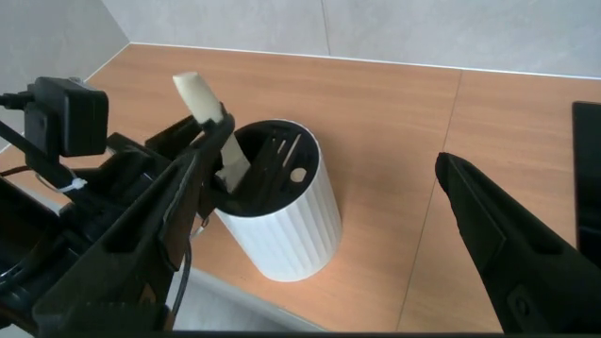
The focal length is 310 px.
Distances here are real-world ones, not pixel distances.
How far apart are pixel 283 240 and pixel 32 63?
97.1 cm

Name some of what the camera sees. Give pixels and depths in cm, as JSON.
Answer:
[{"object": "smooth white ribbed holder", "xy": [292, 234], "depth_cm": 38.3}]

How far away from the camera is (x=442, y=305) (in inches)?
16.49

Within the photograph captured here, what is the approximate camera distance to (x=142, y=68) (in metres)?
0.997

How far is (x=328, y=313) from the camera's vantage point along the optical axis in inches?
17.39

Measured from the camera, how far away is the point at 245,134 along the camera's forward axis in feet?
1.389

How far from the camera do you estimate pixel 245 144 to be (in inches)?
16.87

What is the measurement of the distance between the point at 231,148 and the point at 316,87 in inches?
17.39

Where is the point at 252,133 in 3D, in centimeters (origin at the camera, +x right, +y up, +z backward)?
(-6.7, 4.8, -42.3)

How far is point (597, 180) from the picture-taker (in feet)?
1.566

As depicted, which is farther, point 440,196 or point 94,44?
point 94,44

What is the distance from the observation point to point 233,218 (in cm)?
35.4

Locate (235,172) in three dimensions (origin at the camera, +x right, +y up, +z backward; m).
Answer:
(-0.081, -0.004, -0.380)

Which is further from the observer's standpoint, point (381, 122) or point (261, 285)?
point (381, 122)

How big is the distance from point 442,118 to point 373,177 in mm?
202

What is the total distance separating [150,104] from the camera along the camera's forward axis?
89.9 cm

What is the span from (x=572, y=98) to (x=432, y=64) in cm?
25.9

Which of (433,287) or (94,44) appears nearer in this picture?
(433,287)
